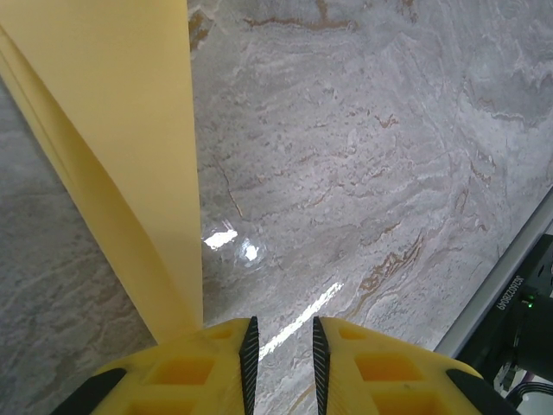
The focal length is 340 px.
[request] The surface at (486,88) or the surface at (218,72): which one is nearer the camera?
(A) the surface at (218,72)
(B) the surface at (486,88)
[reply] (A) the surface at (218,72)
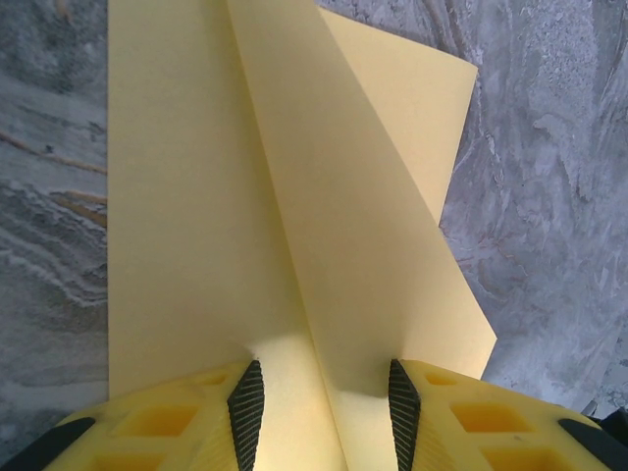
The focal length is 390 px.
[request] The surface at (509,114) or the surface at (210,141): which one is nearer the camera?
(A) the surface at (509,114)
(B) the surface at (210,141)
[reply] (B) the surface at (210,141)
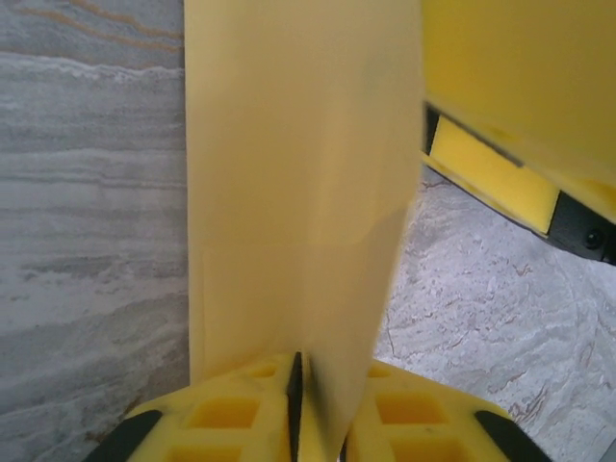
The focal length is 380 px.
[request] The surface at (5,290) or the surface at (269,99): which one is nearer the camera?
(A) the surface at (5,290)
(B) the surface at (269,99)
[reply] (A) the surface at (5,290)
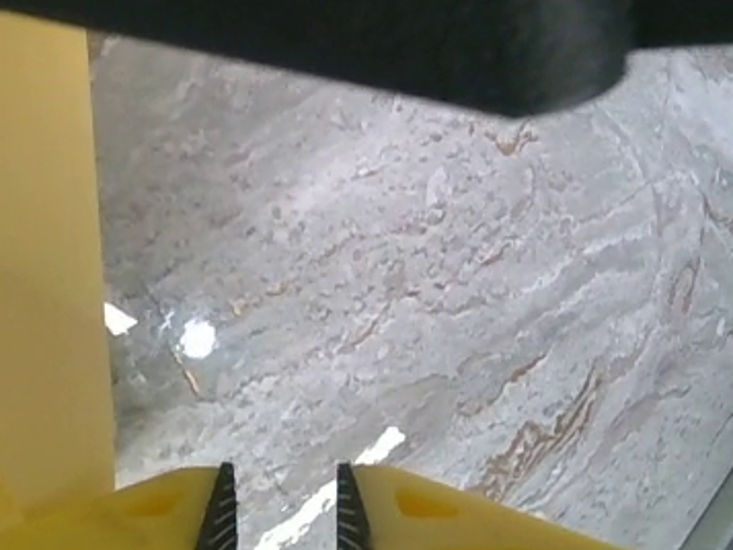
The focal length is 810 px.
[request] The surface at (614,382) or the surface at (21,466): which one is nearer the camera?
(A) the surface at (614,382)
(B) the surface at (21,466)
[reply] (B) the surface at (21,466)
